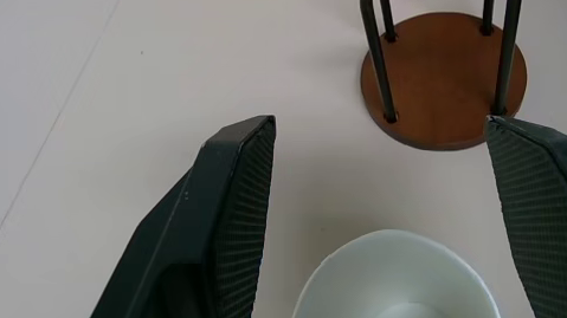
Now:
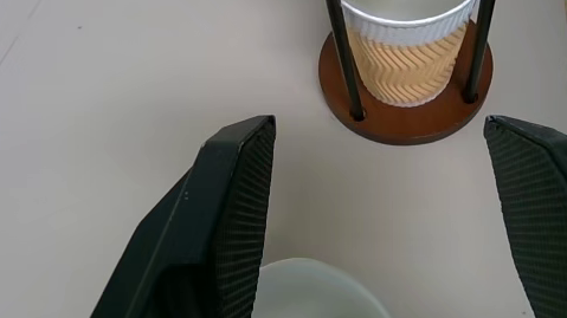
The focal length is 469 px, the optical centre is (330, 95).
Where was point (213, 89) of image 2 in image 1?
[255, 102]
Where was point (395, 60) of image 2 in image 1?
moved
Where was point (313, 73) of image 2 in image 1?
[350, 84]
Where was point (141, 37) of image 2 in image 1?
[183, 55]
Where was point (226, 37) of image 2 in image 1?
[265, 52]
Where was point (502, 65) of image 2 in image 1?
[537, 68]
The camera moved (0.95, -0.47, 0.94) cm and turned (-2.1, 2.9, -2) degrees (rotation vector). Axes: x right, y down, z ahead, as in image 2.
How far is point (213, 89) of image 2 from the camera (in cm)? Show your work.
In image 1: (255, 102)
Lens distortion: small
Without the rotation = (255, 102) rotated by (2.1, -2.9, 2) degrees = (231, 82)
Parallax in x = 231 - 213 = 18 px
Pixels from centre = 231 - 330 = -99 px
Depth = (focal length * move right - pixels from centre * move ahead) / parallax = (469 * 0.95 - (-99) * 0.94) / 18 = (445.55 - (-93.06)) / 18 = 538.61 / 18 = 29.9 cm
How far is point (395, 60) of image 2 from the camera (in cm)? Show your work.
In image 1: it moved, so can't triangulate
Depth ~ 22.0 cm
